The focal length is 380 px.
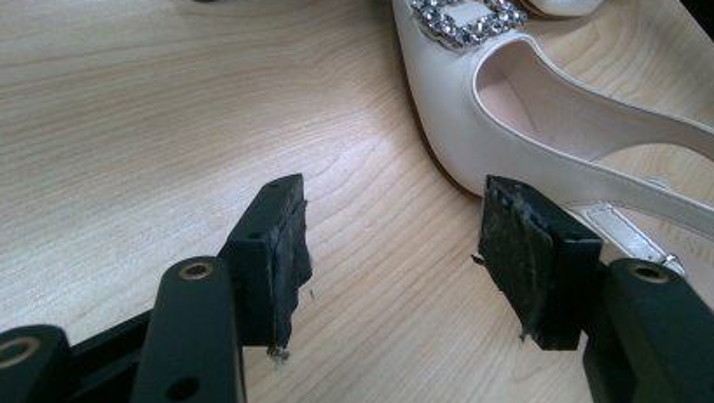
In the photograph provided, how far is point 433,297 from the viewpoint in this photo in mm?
169

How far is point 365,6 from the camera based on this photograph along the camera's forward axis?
0.22m

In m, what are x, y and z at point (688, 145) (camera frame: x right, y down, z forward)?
(0.144, -0.024, 0.163)

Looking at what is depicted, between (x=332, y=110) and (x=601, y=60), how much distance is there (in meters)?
0.26

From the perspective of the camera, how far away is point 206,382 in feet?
0.16

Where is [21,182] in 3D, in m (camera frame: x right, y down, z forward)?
(-0.112, -0.006, 0.124)

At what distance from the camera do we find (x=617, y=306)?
6.5cm

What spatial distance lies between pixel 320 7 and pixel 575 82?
5.47 inches

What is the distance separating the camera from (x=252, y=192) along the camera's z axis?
0.504ft

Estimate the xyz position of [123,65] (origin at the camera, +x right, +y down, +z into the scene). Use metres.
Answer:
(-0.095, -0.055, 0.151)

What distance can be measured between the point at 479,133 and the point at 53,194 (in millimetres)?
167

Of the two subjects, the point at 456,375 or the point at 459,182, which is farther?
the point at 459,182

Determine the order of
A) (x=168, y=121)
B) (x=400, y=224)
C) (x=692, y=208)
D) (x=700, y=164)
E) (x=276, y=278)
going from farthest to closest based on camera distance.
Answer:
1. (x=700, y=164)
2. (x=400, y=224)
3. (x=168, y=121)
4. (x=692, y=208)
5. (x=276, y=278)

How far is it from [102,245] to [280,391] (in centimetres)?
7.9

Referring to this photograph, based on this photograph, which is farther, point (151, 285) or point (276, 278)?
point (151, 285)

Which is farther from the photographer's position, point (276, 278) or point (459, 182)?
point (459, 182)

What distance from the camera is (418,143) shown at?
0.20m

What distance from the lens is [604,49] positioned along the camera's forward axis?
0.32 metres

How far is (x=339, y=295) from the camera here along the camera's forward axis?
0.15 metres

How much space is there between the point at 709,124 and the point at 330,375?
413 mm

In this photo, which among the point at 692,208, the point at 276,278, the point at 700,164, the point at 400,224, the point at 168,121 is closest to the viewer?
the point at 276,278

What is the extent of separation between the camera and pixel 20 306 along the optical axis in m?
0.11

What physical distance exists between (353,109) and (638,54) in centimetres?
30.6
